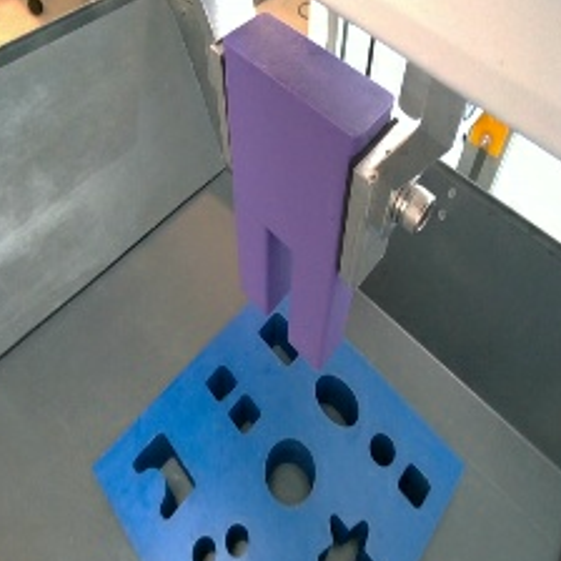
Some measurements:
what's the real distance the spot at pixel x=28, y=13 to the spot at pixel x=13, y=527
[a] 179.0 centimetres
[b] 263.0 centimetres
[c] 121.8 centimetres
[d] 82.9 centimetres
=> [b]
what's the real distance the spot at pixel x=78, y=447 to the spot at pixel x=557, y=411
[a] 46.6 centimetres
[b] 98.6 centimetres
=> [a]
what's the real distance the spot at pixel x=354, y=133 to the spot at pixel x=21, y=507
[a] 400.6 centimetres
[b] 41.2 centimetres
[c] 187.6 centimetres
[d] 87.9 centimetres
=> [b]
